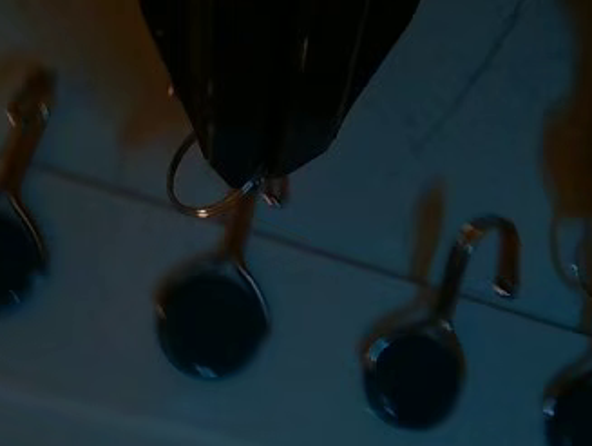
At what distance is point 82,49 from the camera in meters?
0.134

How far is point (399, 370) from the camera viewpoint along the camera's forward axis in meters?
0.145

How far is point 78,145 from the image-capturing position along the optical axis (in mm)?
131

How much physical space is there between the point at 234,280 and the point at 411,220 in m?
0.042

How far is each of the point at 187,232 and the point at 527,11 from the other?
0.096 m

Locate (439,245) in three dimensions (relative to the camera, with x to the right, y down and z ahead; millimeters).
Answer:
(29, 5, 155)

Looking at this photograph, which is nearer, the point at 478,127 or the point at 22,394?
the point at 22,394

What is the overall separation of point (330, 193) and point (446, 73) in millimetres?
39

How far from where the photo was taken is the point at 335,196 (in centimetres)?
15.0

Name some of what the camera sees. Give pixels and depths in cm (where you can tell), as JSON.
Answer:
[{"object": "hook", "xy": [214, 312], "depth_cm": 13.2}, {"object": "thin key ring", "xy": [196, 180]}]

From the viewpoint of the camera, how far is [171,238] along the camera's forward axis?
0.134 m

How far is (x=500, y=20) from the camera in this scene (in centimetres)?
17.0

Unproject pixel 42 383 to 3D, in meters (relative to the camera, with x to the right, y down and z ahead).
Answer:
(-0.046, 0.029, 0.123)

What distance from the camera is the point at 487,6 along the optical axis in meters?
0.170

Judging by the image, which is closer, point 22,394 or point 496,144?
point 22,394

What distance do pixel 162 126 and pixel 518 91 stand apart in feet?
0.269

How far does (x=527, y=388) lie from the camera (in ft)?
0.516
